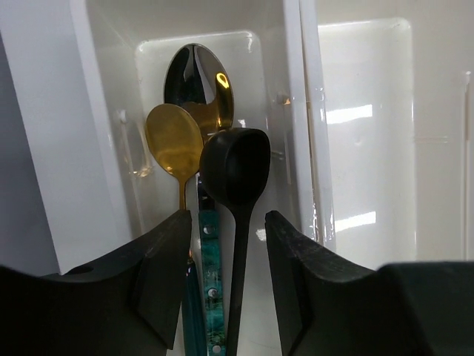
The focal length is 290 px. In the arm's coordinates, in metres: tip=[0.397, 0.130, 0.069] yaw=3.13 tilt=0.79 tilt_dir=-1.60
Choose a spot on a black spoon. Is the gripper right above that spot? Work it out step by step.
Black spoon: pixel (235, 167)
Spot straight below the gripper: (228, 209)
Error right in the image ≈ 0.005 m
Error up in the image ≈ 0.023 m
Image right, in the arm's axes = (cos(yaw), sin(yaw)) = (cos(3.13), sin(3.13)) = (-1.000, 0.012)
Image up, in the arm's axes = (-sin(yaw), cos(yaw)) = (-0.012, -1.000)
Move = error right · image right + error up · image up = 0.005 · (-1.000, 0.012) + 0.023 · (-0.012, -1.000) = (-0.005, -0.023) m
Goal = tip + move = (0.397, 0.130) + (-0.005, -0.023) = (0.392, 0.107) m
Length of the move = √((-0.005)² + (-0.023)²) = 0.024 m
Lined up (within 0.02 m)? 0.024 ≥ 0.02, so no
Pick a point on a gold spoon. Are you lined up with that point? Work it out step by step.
Gold spoon: pixel (174, 140)
Spot straight below the gripper: (228, 209)
Error right in the image ≈ -0.031 m
Error up in the image ≈ 0.039 m
Image right, in the arm's axes = (cos(yaw), sin(yaw)) = (cos(3.13), sin(3.13)) = (-1.000, 0.012)
Image up, in the arm's axes = (-sin(yaw), cos(yaw)) = (-0.012, -1.000)
Move = error right · image right + error up · image up = -0.031 · (-1.000, 0.012) + 0.039 · (-0.012, -1.000) = (0.031, -0.039) m
Goal = tip + move = (0.397, 0.130) + (0.031, -0.039) = (0.428, 0.091) m
Length of the move = √(0.031² + (-0.039)²) = 0.050 m
Lined up (within 0.02 m)? 0.050 ≥ 0.02, so no
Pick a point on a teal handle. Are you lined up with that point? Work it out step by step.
Teal handle: pixel (211, 274)
Spot straight below the gripper: (228, 209)
Error right in the image ≈ -0.012 m
Error up in the image ≈ -0.050 m
Image right, in the arm's axes = (cos(yaw), sin(yaw)) = (cos(3.13), sin(3.13)) = (-1.000, 0.012)
Image up, in the arm's axes = (-sin(yaw), cos(yaw)) = (-0.012, -1.000)
Move = error right · image right + error up · image up = -0.012 · (-1.000, 0.012) + (-0.050) · (-0.012, -1.000) = (0.013, 0.050) m
Goal = tip + move = (0.397, 0.130) + (0.013, 0.050) = (0.410, 0.180) m
Length of the move = √(0.013² + 0.050²) = 0.052 m
Lined up (within 0.02 m)? 0.052 ≥ 0.02, so no
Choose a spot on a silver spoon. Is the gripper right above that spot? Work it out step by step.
Silver spoon: pixel (196, 78)
Spot straight below the gripper: (228, 209)
Error right in the image ≈ -0.017 m
Error up in the image ≈ 0.072 m
Image right, in the arm's axes = (cos(yaw), sin(yaw)) = (cos(3.13), sin(3.13)) = (-1.000, 0.012)
Image up, in the arm's axes = (-sin(yaw), cos(yaw)) = (-0.012, -1.000)
Move = error right · image right + error up · image up = -0.017 · (-1.000, 0.012) + 0.072 · (-0.012, -1.000) = (0.016, -0.072) m
Goal = tip + move = (0.397, 0.130) + (0.016, -0.072) = (0.413, 0.058) m
Length of the move = √(0.016² + (-0.072)²) = 0.074 m
Lined up (within 0.02 m)? 0.074 ≥ 0.02, so no
